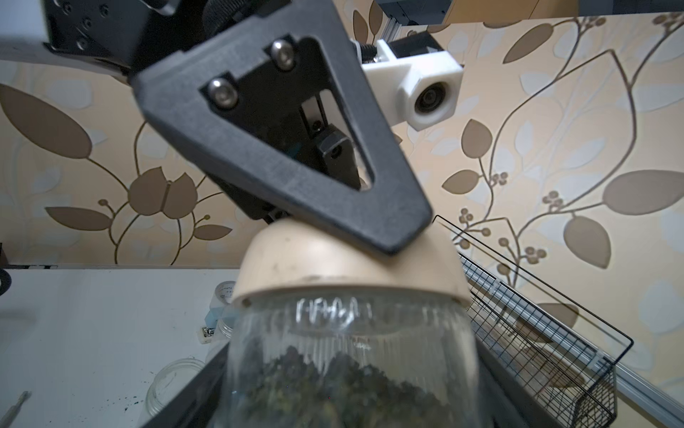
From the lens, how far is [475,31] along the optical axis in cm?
65.7

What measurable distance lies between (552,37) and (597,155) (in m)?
0.275

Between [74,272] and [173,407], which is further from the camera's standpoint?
[74,272]

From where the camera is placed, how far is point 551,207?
0.469 metres

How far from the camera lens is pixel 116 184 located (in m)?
0.620

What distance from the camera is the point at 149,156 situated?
636 mm

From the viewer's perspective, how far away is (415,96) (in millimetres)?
126

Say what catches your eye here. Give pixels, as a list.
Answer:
- beige lid (314, 266)
- clear glass jar (347, 330)

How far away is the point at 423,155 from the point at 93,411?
835mm

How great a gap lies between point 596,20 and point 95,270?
1.247m

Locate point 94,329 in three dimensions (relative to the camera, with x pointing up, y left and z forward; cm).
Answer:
(-22.7, 51.8, 48.9)

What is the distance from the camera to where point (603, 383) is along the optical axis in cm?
37.0

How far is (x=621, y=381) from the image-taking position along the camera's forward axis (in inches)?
14.35

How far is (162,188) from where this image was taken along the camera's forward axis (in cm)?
68.2

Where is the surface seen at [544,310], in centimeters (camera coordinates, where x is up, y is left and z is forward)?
(-17.2, -35.9, 43.6)

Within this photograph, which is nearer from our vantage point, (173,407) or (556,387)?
(173,407)

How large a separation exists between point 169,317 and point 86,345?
5.52 inches

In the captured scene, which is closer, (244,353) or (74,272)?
(244,353)
